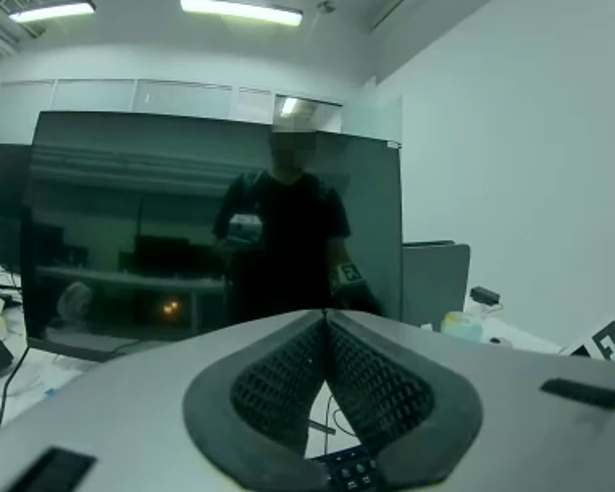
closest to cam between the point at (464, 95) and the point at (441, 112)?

The point at (464, 95)

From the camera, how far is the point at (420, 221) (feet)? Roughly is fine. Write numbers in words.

Seven feet

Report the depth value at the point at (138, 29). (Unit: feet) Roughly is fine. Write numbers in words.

Seven feet

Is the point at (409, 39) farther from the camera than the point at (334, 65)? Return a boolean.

False

